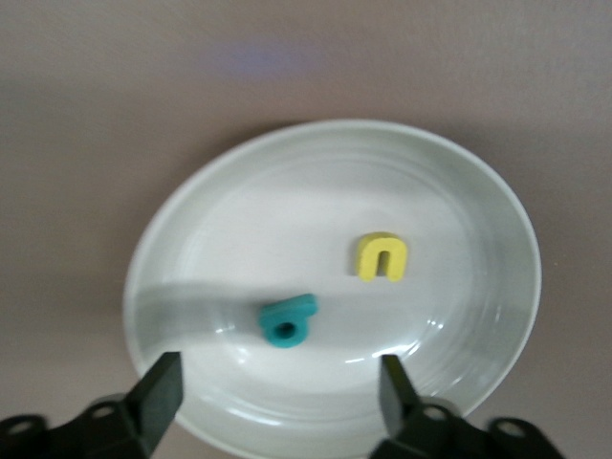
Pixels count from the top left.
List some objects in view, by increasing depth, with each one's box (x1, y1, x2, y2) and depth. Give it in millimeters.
1. white oval plate: [124, 120, 541, 459]; 175 mm
2. yellow letter n: [356, 232, 407, 282]; 181 mm
3. teal letter toy: [259, 294, 317, 348]; 199 mm

